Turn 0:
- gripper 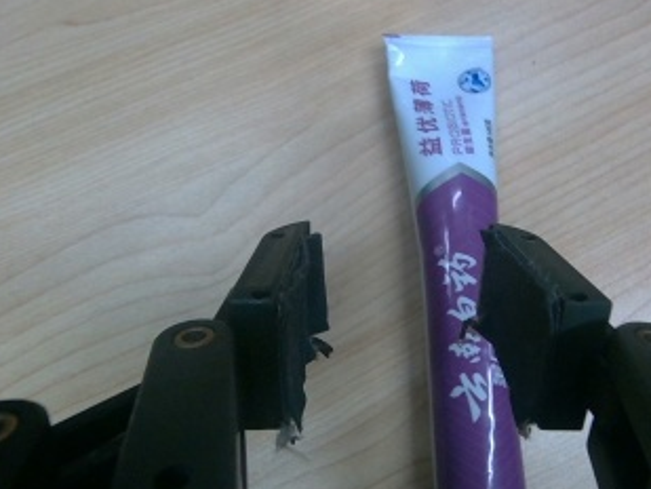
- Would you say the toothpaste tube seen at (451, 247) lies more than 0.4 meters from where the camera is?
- nope
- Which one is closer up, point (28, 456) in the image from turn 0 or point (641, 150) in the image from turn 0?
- point (28, 456) in the image from turn 0
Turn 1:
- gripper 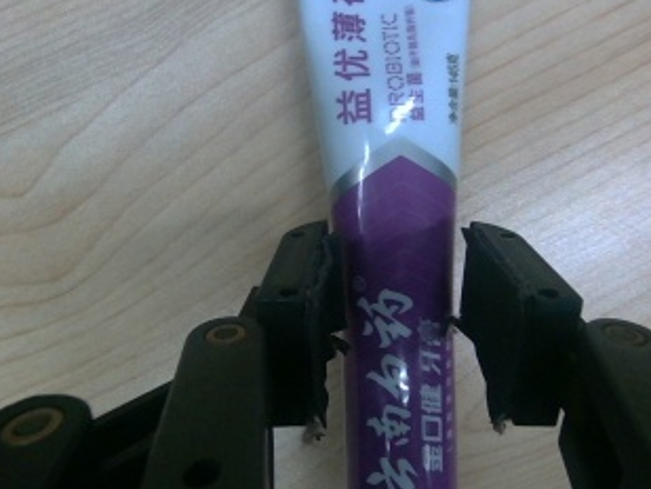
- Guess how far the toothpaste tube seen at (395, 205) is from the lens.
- ~0.088 meters
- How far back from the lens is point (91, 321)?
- ~0.133 meters
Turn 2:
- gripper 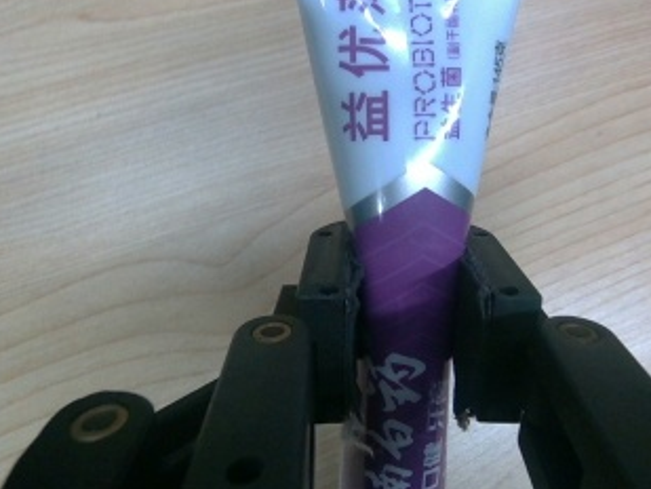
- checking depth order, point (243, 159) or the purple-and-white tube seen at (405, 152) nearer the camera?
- the purple-and-white tube seen at (405, 152)
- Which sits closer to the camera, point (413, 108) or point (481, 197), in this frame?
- point (413, 108)
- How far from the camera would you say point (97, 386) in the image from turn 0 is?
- ~0.178 meters
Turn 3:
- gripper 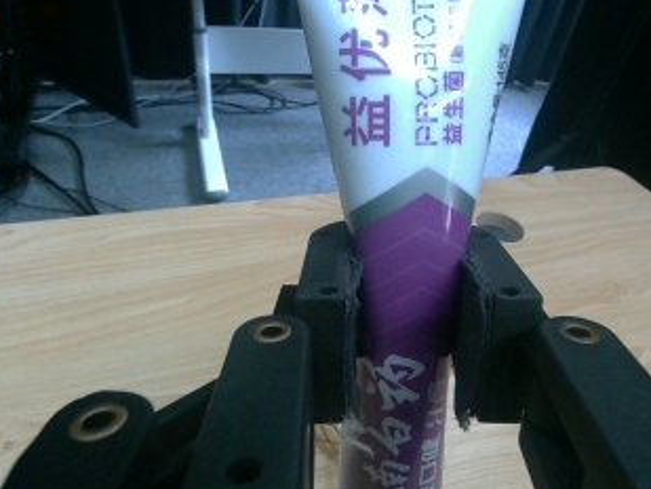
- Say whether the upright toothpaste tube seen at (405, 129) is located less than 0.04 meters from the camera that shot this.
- nope
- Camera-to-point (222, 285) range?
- ~0.362 meters
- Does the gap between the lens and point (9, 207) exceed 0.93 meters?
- yep
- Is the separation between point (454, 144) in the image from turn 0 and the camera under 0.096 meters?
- nope
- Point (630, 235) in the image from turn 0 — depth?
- ~0.172 meters
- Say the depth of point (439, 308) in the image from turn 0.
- ~0.150 meters
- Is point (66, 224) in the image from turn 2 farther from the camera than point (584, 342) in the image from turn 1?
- yep
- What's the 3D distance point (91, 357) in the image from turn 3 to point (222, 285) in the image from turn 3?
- ~0.101 meters
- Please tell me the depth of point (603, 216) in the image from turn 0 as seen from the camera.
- ~0.174 meters
